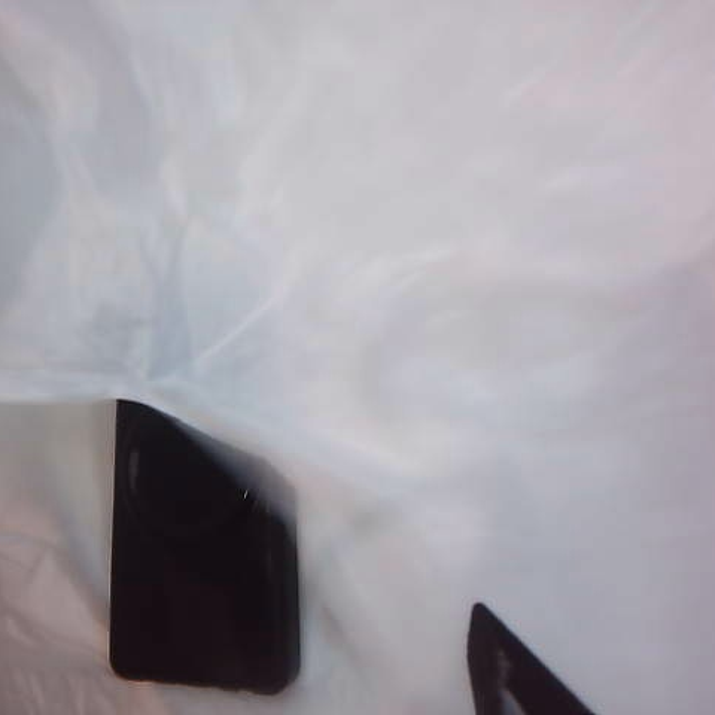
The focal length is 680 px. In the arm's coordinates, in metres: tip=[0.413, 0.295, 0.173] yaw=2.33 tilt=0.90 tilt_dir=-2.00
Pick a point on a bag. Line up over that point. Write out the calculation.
Bag: at (379, 267)
Spot straight below the gripper: (427, 578)
Offset right in the picture ≈ -0.010 m
Offset up in the picture ≈ 0.103 m
Picture right, in the arm's axes = (cos(yaw), sin(yaw)) = (cos(2.33), sin(2.33)) = (-0.688, 0.725)
Picture up, in the arm's axes = (-sin(yaw), cos(yaw)) = (-0.725, -0.688)
Move = offset right · picture right + offset up · picture up = -0.010 · (-0.688, 0.725) + 0.103 · (-0.725, -0.688) = (-0.068, -0.078) m
New position = tip + move = (0.413, 0.295) + (-0.068, -0.078) = (0.345, 0.217) m
Distance to move = √((-0.068)² + (-0.078)²) = 0.103 m
Lined up already (within 0.02 m)? 0.103 ≥ 0.02, so no
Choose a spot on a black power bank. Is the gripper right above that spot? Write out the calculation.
Black power bank: at (203, 560)
Spot straight below the gripper: (427, 578)
Offset right in the picture ≈ -0.074 m
Offset up in the picture ≈ 0.004 m
Picture right, in the arm's axes = (cos(yaw), sin(yaw)) = (cos(2.33), sin(2.33)) = (-0.688, 0.725)
Picture up, in the arm's axes = (-sin(yaw), cos(yaw)) = (-0.725, -0.688)
Move = offset right · picture right + offset up · picture up = -0.074 · (-0.688, 0.725) + 0.004 · (-0.725, -0.688) = (0.048, -0.056) m
New position = tip + move = (0.413, 0.295) + (0.048, -0.056) = (0.461, 0.239) m
Distance to move = √(0.048² + (-0.056)²) = 0.074 m
Lined up (within 0.02 m)? 0.074 ≥ 0.02, so no
